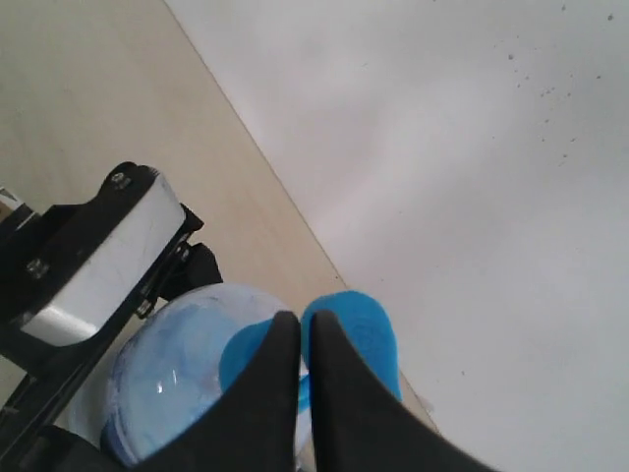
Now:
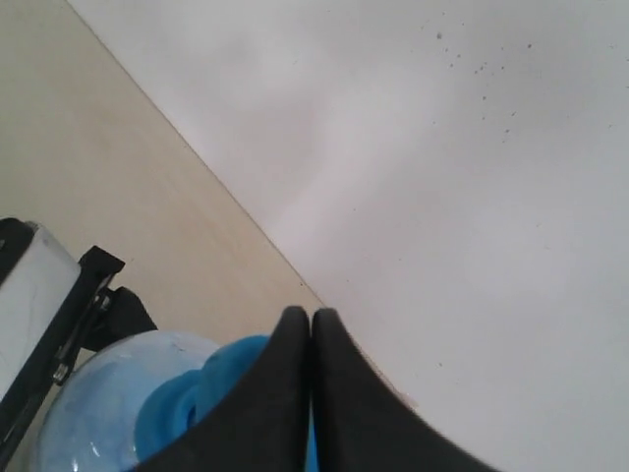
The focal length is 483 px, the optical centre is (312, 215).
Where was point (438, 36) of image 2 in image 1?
[510, 57]
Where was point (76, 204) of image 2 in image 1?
hidden
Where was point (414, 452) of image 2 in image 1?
on the gripper
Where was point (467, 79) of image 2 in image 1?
[532, 101]
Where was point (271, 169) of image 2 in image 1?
[323, 164]
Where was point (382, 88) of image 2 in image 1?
[446, 99]
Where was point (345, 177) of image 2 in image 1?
[395, 180]
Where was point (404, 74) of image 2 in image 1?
[470, 89]
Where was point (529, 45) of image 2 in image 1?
[598, 76]
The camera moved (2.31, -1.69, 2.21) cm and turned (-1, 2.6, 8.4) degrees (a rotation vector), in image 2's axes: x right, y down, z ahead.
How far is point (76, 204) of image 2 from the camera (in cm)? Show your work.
In image 1: hidden, so can't triangulate
Depth by eye ≈ 42.3 cm
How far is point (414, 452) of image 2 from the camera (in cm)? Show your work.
In image 1: it moves with the camera, so can't triangulate
Depth by eye ≈ 6.3 cm
